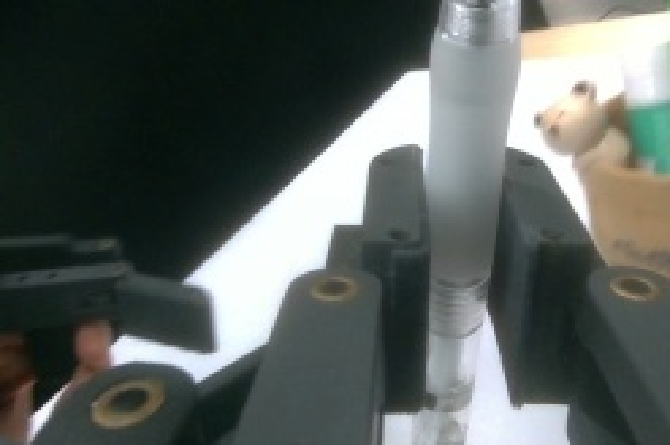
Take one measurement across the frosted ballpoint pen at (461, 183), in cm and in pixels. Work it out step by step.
Physical size ≈ 1.1 cm
Edges: (428, 183), (501, 185)
Size in pixels = √((501 - 428)² + (185 - 183)²) = 73 px
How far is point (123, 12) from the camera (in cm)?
108.6
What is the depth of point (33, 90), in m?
1.012
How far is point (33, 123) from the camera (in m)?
1.014
